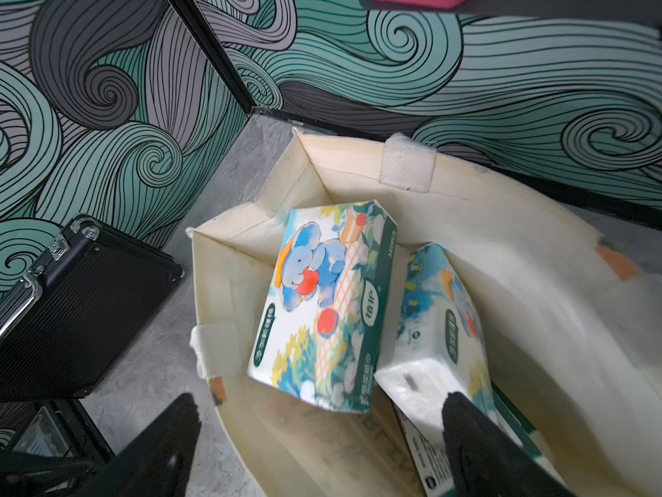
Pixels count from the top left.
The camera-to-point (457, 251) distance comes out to 249 mm.
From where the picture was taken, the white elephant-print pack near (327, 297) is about 204 mm away.
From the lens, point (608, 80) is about 346 mm away.
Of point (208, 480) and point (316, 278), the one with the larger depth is point (208, 480).
